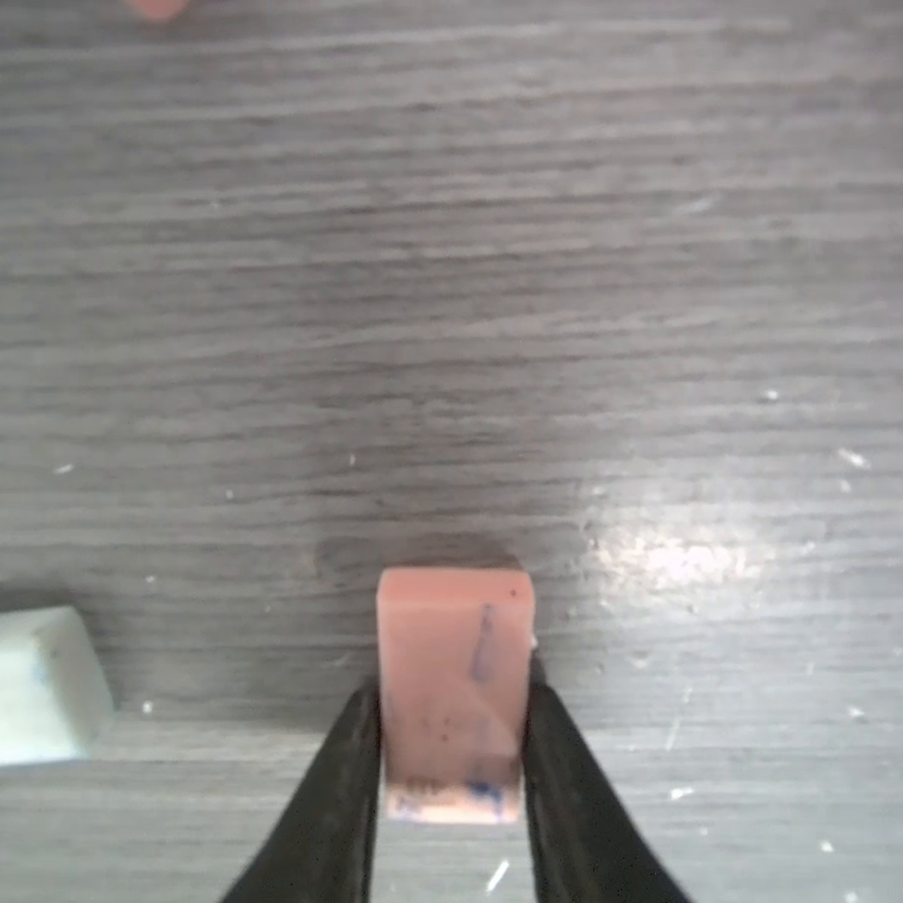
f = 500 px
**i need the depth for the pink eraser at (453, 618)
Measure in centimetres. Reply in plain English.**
The camera's distance to the pink eraser at (453, 618) comes out to 7.8 cm.

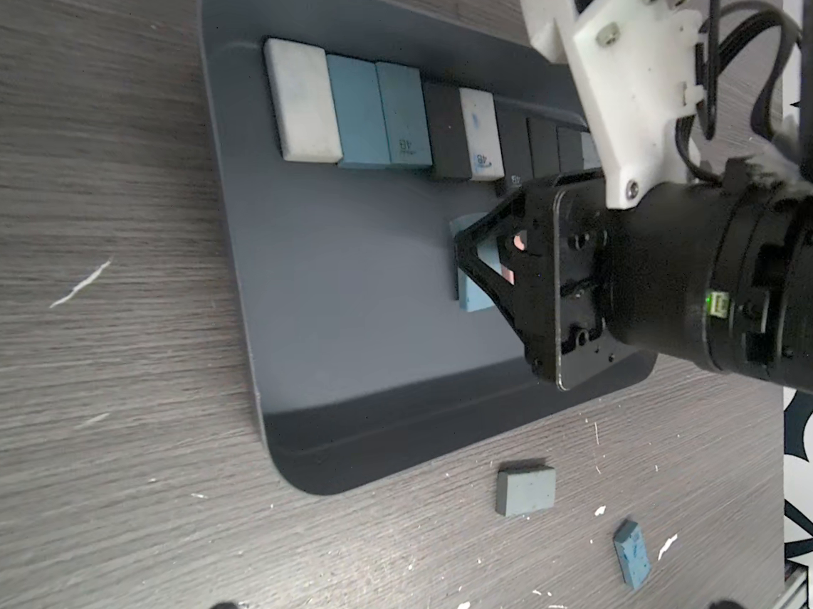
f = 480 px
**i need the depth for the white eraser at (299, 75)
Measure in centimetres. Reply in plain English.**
The camera's distance to the white eraser at (299, 75) comes out to 20.3 cm.

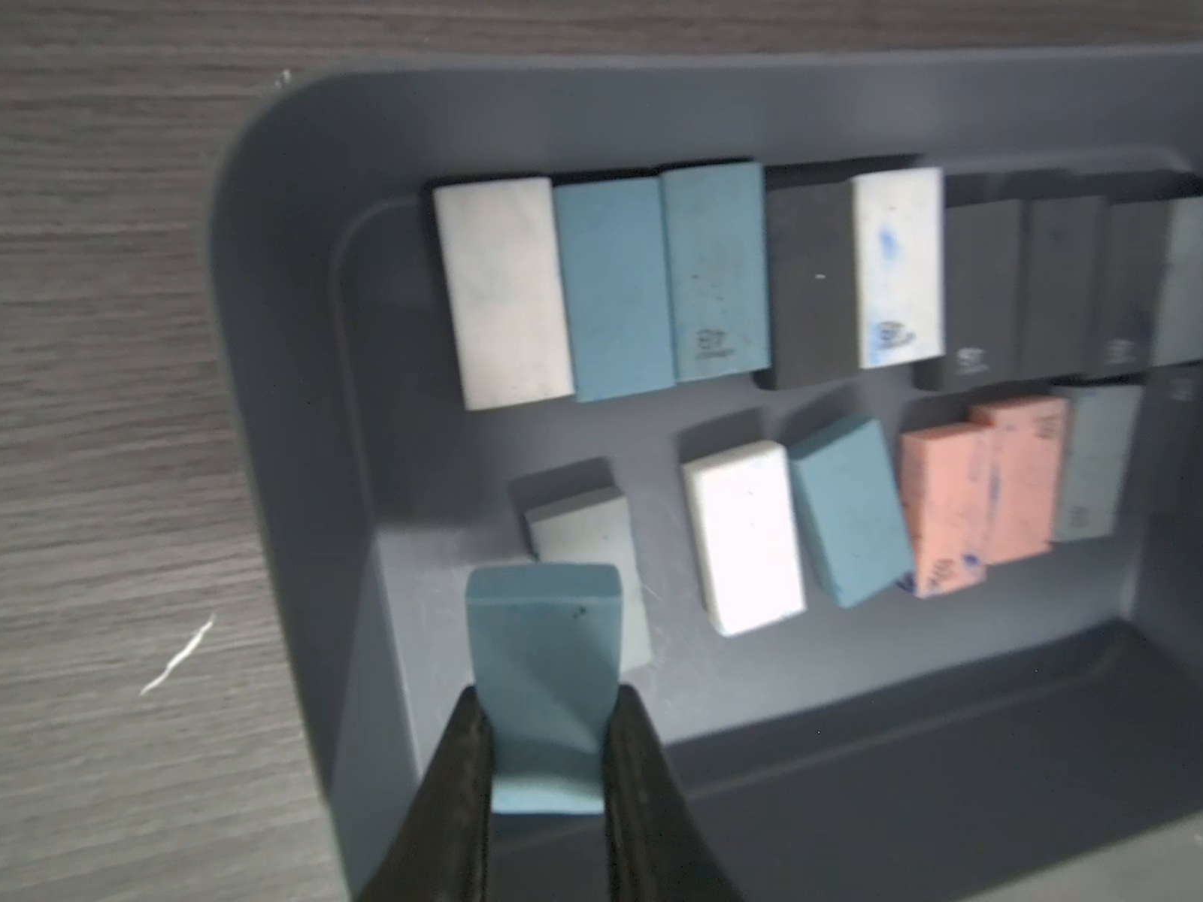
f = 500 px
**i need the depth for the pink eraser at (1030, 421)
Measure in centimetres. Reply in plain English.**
The camera's distance to the pink eraser at (1030, 421) comes out to 14.1 cm.

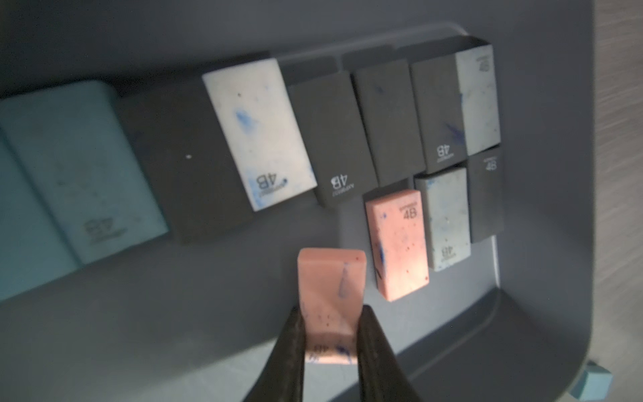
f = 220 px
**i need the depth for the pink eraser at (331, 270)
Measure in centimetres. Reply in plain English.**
The camera's distance to the pink eraser at (331, 270) comes out to 8.1 cm.

